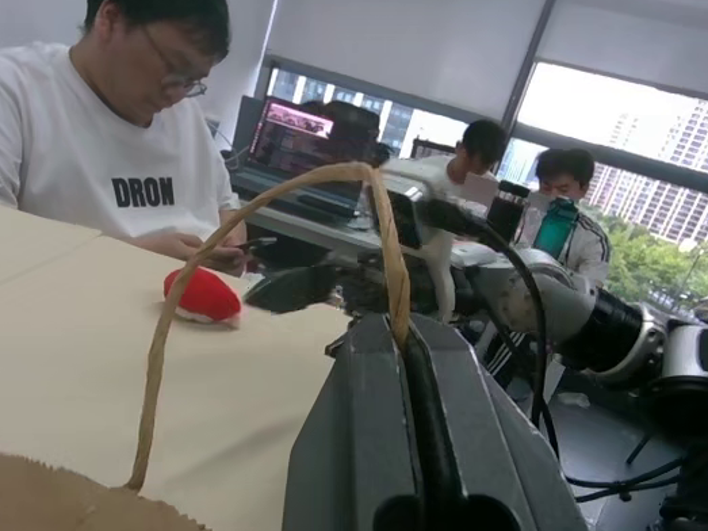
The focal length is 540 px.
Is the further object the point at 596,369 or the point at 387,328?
the point at 596,369

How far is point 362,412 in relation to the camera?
6.5 cm

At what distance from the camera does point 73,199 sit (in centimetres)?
79.7

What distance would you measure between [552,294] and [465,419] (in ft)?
1.097

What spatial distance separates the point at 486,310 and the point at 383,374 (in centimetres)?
32.9

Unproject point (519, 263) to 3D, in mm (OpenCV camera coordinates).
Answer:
(107, -1, 351)

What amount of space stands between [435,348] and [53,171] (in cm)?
84.2

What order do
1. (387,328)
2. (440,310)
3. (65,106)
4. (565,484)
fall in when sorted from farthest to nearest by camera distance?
(65,106) > (440,310) > (387,328) > (565,484)

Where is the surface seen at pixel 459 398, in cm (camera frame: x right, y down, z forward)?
(1.4, 1.7, 6.8)

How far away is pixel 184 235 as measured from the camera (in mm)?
927

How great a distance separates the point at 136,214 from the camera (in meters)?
0.884

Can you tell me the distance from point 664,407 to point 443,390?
0.373m

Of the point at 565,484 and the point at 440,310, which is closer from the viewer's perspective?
the point at 565,484

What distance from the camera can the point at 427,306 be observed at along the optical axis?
341 millimetres

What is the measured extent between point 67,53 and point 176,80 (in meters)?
0.175

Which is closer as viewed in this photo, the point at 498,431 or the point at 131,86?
the point at 498,431

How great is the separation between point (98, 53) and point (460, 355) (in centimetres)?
91.4

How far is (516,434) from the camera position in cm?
6.5

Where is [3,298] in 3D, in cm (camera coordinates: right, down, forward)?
(-25.9, 2.4, 38.1)

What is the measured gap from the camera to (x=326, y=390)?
0.075 metres

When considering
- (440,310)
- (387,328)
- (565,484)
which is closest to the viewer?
(565,484)

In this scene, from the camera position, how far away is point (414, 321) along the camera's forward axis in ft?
0.296

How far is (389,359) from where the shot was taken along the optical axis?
0.251 feet
